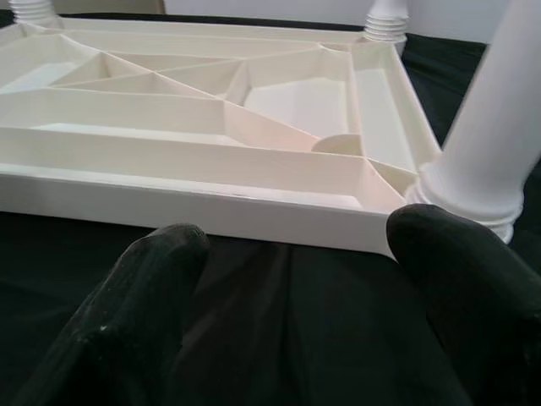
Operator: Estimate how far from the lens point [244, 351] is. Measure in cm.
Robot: I'd estimate 14.6 centimetres.
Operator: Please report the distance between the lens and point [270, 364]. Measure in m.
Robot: I'd estimate 0.143 metres.
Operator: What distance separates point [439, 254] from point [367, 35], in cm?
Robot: Just about 43.4 centimetres.
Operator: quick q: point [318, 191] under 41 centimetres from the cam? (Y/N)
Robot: Y
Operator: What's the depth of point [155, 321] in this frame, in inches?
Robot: Estimated at 2.5 inches.
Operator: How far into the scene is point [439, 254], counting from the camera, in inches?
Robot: Its depth is about 3.0 inches.
